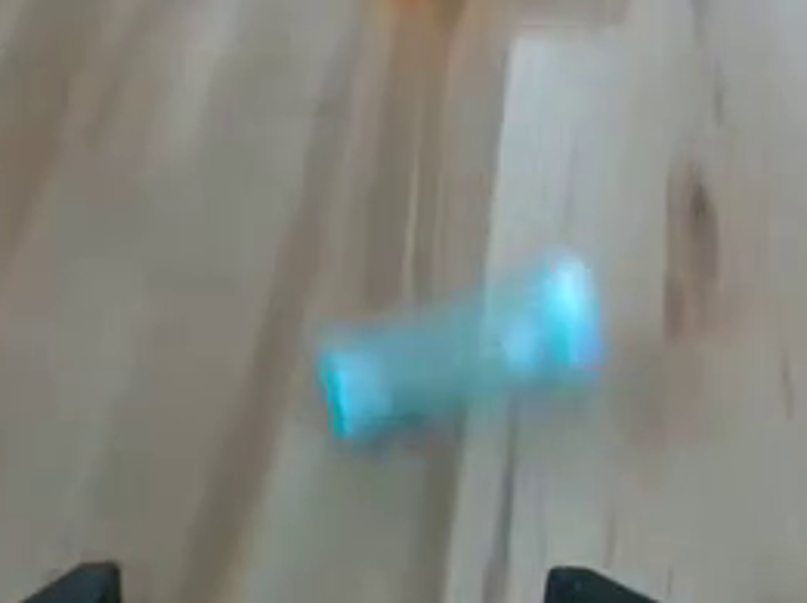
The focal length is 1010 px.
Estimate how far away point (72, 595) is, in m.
0.10
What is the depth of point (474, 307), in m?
0.23
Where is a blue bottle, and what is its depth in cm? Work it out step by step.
Pixel: (511, 338)
Endpoints: (323, 385), (598, 310)
Apparent size = sqrt((598 - 323)^2 + (385 - 310)^2) = 285 px
True size: about 6.3 cm
Depth = focal length * true size / apparent size = 1010 * 6.3 / 285 = 22.3 cm
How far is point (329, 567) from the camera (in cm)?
22.3
